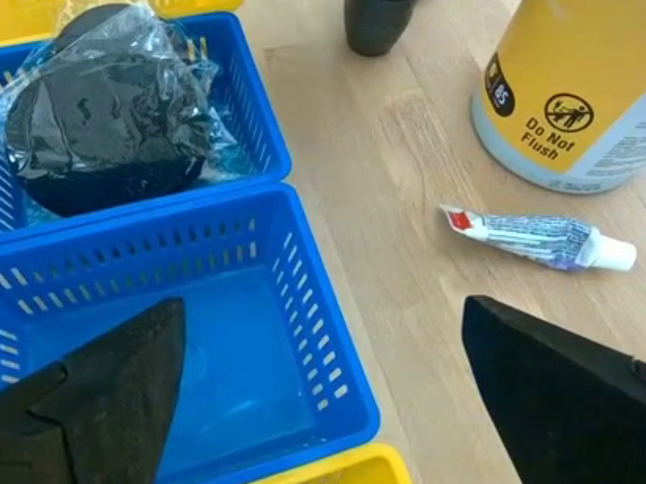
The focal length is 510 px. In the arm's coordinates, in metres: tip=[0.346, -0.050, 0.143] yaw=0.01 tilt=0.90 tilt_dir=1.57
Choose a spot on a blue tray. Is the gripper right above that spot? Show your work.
Blue tray: at (276, 409)
Spot straight below the gripper: (290, 433)
Gap right in the picture ≈ -0.007 m
Gap up in the picture ≈ 0.011 m
Picture right, in the arm's axes = (cos(yaw), sin(yaw)) = (cos(0.01), sin(0.01)) = (1.000, 0.010)
Picture up, in the arm's axes = (-sin(yaw), cos(yaw)) = (-0.010, 1.000)
Move = gap right * picture right + gap up * picture up = -0.007 * (1.000, 0.010) + 0.011 * (-0.010, 1.000) = (-0.007, 0.011) m
New position = tip + move = (0.346, -0.050) + (-0.007, 0.011) = (0.339, -0.039) m
Length of the move = sqrt((-0.007)^2 + 0.011^2) = 0.013 m
Lined up (within 0.02 m)? 0.013 < 0.02, so yes
